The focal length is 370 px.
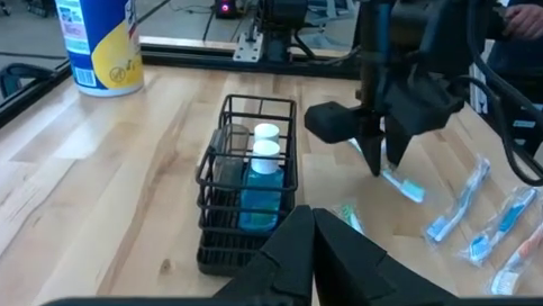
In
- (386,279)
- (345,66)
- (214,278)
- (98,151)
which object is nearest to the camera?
(386,279)

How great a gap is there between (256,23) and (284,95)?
0.473 feet

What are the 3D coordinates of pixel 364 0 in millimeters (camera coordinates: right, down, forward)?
(88, -144, 344)

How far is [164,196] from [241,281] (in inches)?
15.21

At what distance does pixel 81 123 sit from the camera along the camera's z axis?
1.814 ft

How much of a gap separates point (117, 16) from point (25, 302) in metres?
0.42

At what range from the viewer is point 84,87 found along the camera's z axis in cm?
61.9

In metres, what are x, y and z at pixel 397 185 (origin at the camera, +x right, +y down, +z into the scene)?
(0.168, 0.043, 0.482)

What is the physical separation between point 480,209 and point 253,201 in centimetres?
31.2

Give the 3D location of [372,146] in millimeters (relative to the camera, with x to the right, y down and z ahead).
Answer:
(121, -7, 434)

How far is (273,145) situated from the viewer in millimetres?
326

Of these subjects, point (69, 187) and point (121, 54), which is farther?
point (121, 54)

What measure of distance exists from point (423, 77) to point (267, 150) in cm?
15.1

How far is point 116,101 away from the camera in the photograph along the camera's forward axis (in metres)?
0.62

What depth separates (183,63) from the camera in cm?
77.9

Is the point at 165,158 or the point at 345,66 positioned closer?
the point at 165,158

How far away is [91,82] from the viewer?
60.9cm

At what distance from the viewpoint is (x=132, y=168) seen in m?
0.47

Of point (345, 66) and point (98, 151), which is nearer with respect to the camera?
point (98, 151)

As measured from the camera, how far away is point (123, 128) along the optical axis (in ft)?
1.80

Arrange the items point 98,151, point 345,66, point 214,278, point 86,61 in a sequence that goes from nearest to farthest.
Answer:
point 214,278 < point 98,151 < point 86,61 < point 345,66

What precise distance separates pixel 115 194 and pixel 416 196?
1.216ft

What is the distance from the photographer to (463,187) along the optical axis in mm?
489
